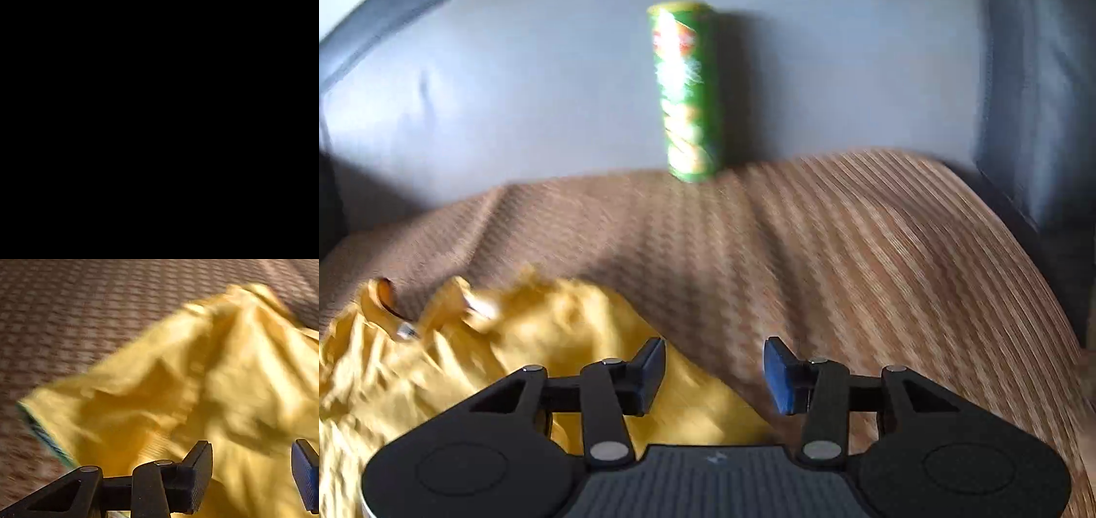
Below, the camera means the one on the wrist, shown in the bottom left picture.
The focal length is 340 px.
> How much distance separates the camera from the yellow T-shirt at (287, 404)? Tell me briefly.
The yellow T-shirt at (287, 404) sits about 214 millimeters away.
> distance from the spot at (227, 512) to the brown woven seat mat at (13, 313)? Tell me briefly.
About 217 millimeters.
> Tell me which of the spot at (227, 512) and the brown woven seat mat at (13, 313) sits nearer to the lens. Tell me briefly.
I'd say the spot at (227, 512).
> Tell me how far into the scene the spot at (210, 430) sits, measured from the camera. Tell me briefly.
It's 199 millimeters away.
> What's the camera depth reading for the spot at (224, 516)? Tell me briefly.
Around 163 millimeters.
